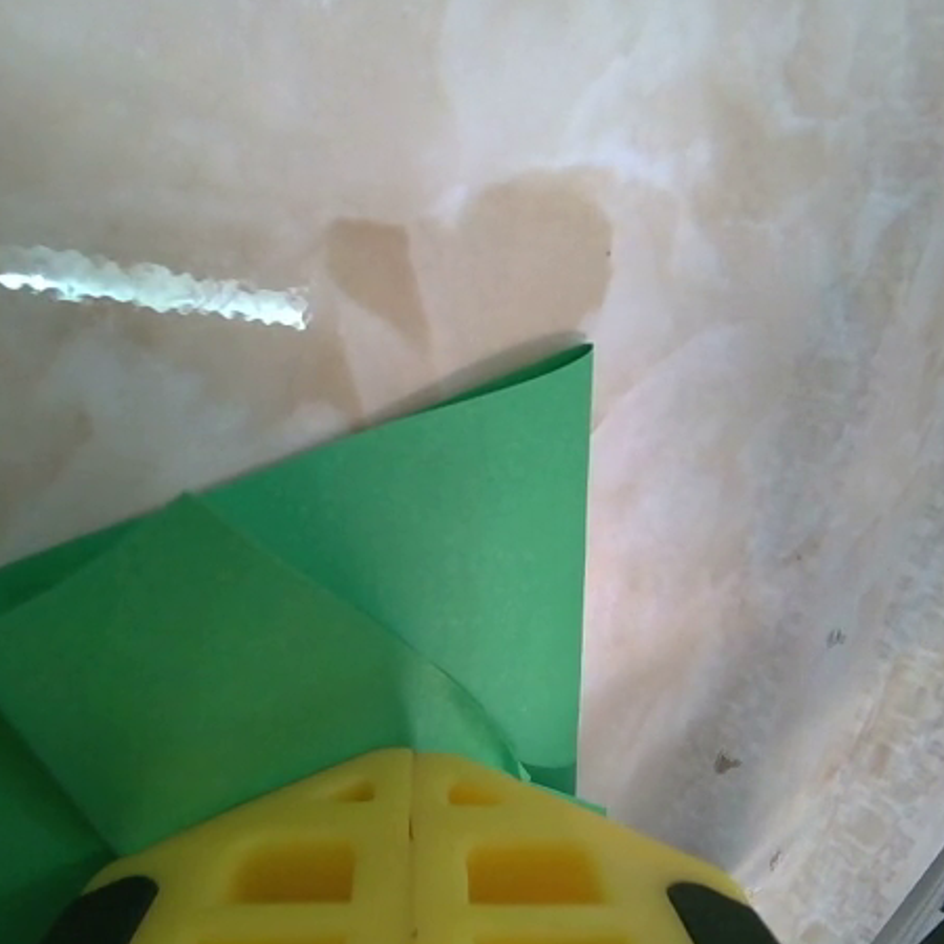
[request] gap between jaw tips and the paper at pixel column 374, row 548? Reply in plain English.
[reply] The Euclidean distance from the gripper fingertips to the paper at pixel column 374, row 548 is 1.3 in.
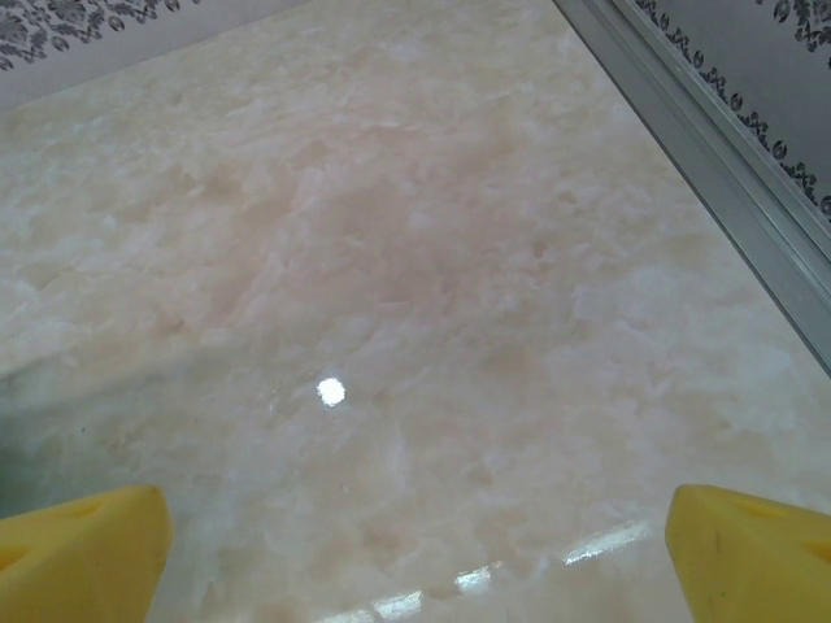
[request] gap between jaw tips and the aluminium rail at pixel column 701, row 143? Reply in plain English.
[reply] The Euclidean distance from the gripper fingertips to the aluminium rail at pixel column 701, row 143 is 16.2 in.
